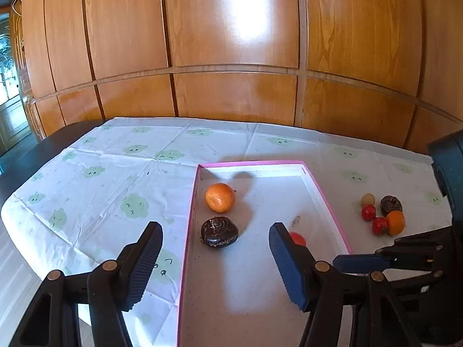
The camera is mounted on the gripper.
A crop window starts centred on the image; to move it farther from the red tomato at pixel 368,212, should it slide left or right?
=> left
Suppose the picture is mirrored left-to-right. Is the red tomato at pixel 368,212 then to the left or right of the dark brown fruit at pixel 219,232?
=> left
